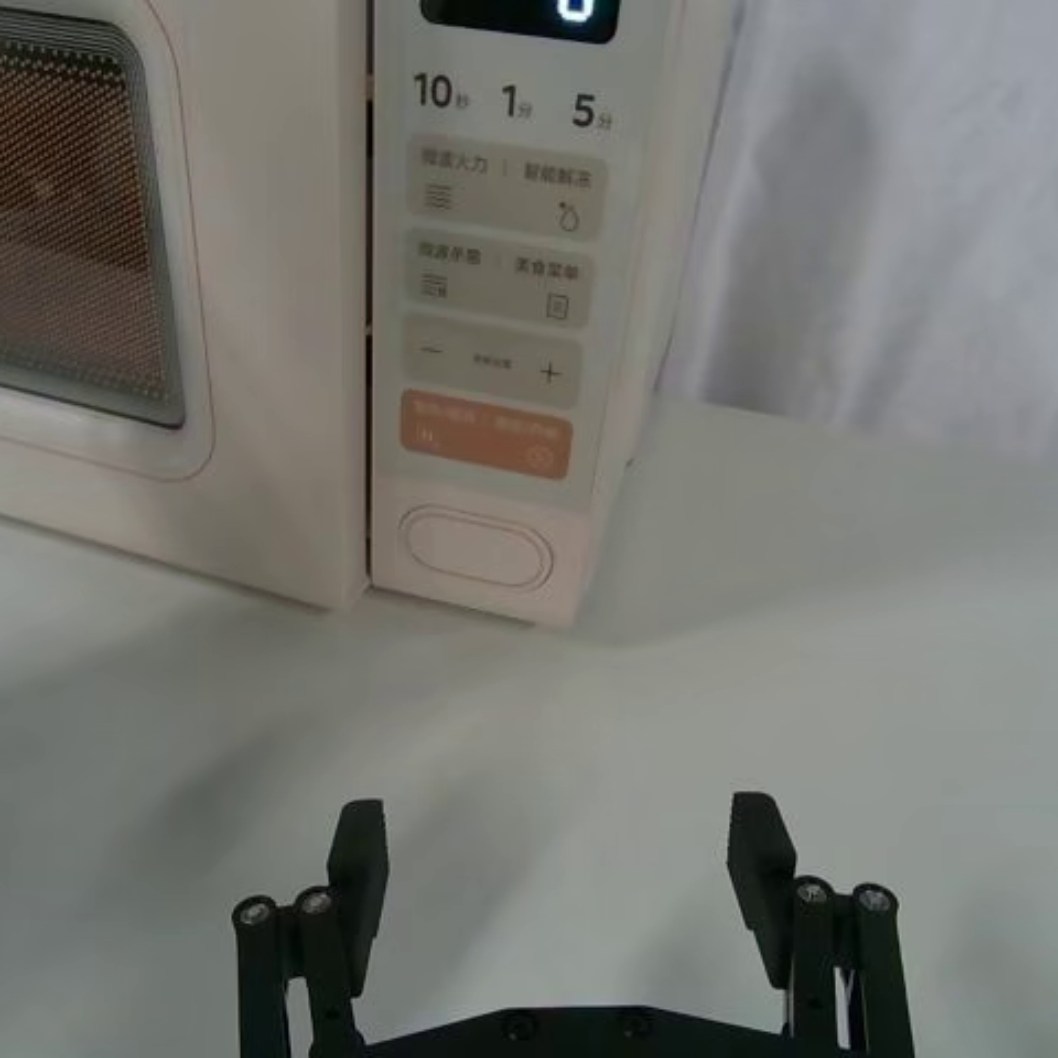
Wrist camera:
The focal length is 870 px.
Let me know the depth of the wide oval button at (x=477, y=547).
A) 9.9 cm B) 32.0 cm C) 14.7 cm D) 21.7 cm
B)
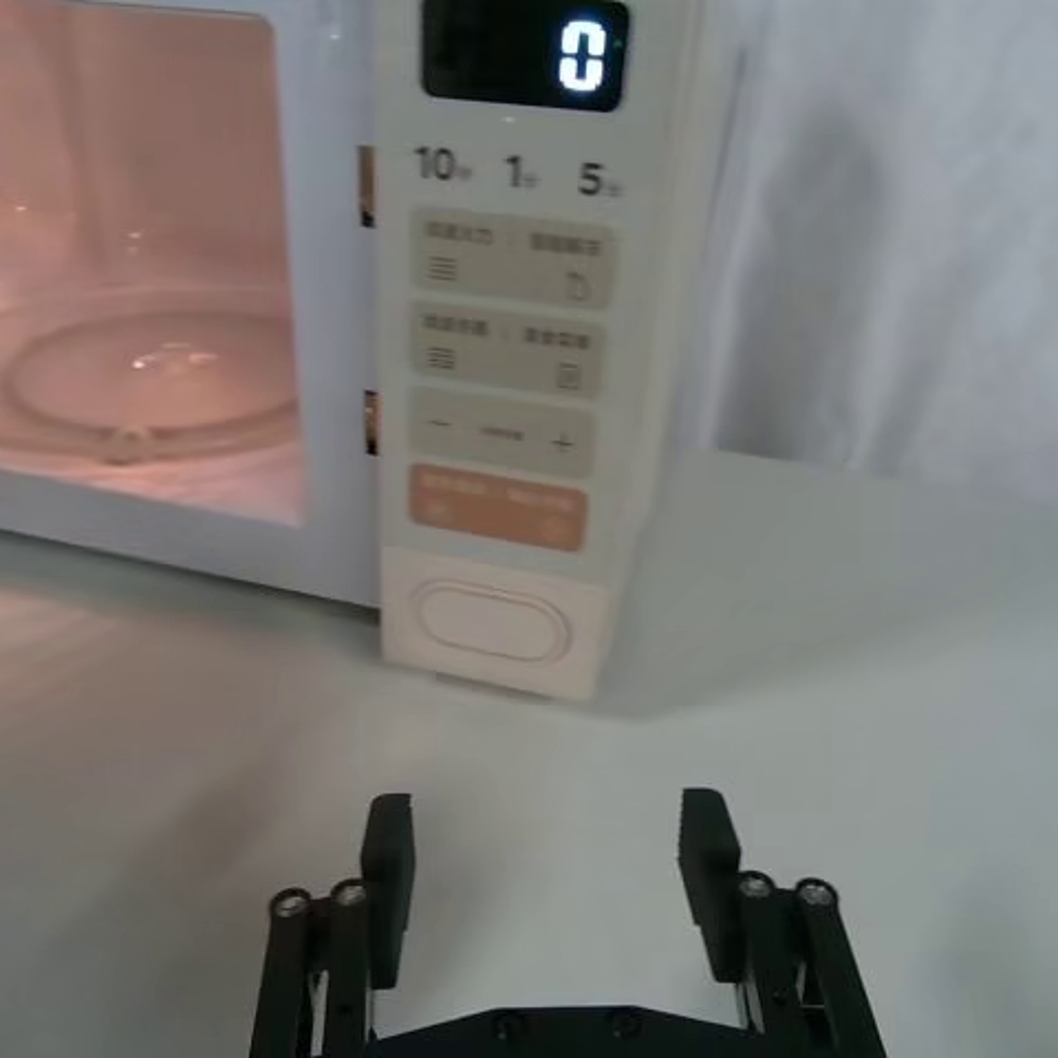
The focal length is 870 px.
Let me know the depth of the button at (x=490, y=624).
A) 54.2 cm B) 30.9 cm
B)
